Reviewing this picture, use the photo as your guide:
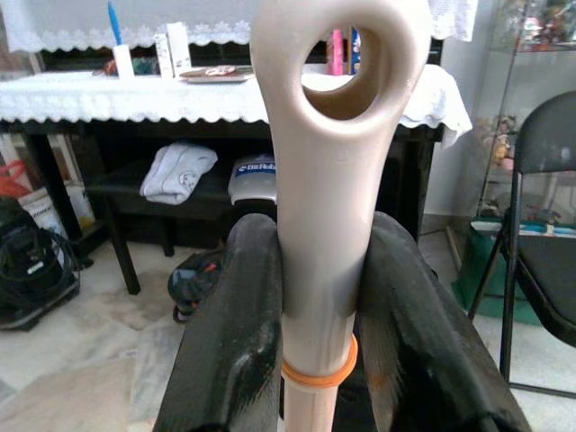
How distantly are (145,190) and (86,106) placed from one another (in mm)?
308

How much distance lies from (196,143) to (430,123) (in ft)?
2.145

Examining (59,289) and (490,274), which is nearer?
(490,274)

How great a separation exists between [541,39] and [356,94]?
49.76 inches

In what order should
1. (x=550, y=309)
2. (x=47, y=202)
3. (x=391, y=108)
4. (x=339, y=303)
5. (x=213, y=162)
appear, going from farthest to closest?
(x=47, y=202) → (x=213, y=162) → (x=550, y=309) → (x=339, y=303) → (x=391, y=108)

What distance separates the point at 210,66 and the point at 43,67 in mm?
657

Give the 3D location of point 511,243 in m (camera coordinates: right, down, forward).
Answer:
(0.495, 0.051, 0.802)

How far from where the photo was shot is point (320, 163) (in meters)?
0.065

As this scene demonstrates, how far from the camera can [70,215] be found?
1.338 meters

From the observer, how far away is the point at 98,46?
119.7 centimetres

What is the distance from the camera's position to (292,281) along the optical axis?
85 mm

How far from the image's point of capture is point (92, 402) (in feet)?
3.048

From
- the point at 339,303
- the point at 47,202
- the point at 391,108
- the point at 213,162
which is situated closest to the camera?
the point at 391,108

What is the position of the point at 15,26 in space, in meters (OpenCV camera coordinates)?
(-0.913, -0.650, 1.202)

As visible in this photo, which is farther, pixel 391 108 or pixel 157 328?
pixel 157 328

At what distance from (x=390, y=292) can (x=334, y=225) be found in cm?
1.7

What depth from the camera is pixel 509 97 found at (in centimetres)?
109.9

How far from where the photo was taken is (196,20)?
1097 millimetres

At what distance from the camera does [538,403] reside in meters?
0.878

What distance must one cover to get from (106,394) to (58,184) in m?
0.749

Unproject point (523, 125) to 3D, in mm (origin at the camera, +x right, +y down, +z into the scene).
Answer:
(529, -215, 810)

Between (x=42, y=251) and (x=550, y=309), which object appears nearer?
(x=550, y=309)

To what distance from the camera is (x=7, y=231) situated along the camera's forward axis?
1068 mm
